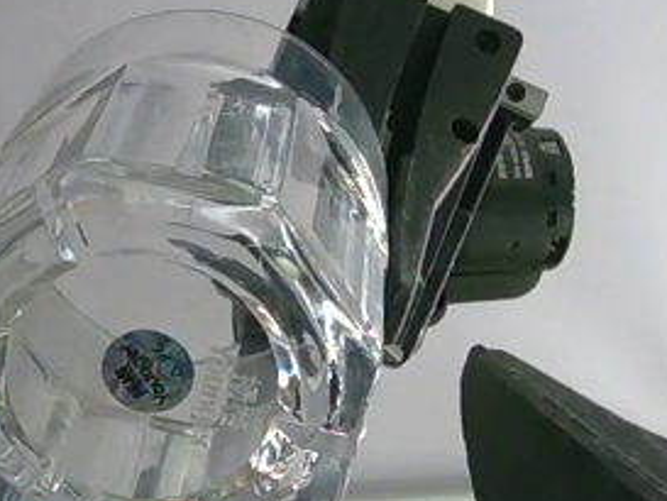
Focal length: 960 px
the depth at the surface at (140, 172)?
Approx. 0.120 m.
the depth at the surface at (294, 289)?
Approx. 0.122 m.
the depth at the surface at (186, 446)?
Approx. 0.133 m.
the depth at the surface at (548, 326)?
Approx. 0.936 m.
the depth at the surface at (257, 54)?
Approx. 0.166 m.
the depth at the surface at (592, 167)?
Approx. 0.859 m.
